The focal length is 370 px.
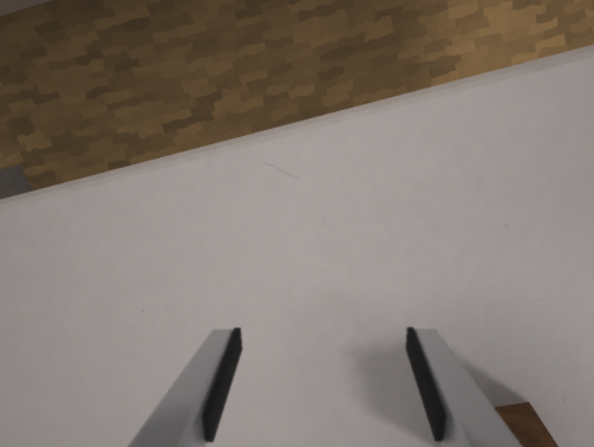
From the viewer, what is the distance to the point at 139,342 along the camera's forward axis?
0.184 metres

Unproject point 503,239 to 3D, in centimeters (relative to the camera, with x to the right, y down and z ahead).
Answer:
(9.0, 0.7, 15.4)

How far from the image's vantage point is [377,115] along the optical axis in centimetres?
13.9

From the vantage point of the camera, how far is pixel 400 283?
16.5 cm

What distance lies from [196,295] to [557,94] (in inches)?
6.70

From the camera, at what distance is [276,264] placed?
6.50 inches

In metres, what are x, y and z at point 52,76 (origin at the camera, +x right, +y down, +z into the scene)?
(-0.471, -0.287, 0.747)

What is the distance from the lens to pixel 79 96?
758 mm

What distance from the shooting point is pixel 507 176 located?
0.474ft

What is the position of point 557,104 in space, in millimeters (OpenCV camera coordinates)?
(100, -46, 133)

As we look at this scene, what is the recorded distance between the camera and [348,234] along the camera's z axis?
0.158 meters

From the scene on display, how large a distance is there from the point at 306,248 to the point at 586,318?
13.6cm

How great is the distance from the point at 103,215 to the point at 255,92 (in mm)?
626

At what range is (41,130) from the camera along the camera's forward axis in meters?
0.788

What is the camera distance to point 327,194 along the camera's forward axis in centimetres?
15.2
